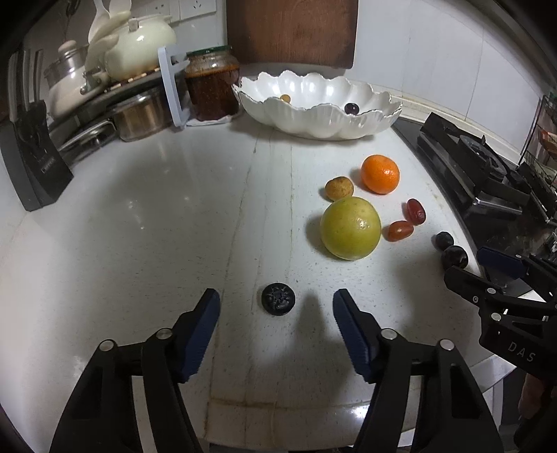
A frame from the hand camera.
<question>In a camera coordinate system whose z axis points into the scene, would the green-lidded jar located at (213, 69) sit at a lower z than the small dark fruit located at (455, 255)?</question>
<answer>No.</answer>
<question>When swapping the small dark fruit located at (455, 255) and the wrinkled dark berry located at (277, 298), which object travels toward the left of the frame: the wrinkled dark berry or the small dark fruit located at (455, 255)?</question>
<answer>The small dark fruit.</answer>
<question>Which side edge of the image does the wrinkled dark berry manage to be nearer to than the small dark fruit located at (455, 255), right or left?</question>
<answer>Left.</answer>
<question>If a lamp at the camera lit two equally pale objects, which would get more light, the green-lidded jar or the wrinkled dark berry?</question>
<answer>The wrinkled dark berry.</answer>
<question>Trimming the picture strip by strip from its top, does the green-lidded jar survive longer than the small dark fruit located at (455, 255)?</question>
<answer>No.</answer>
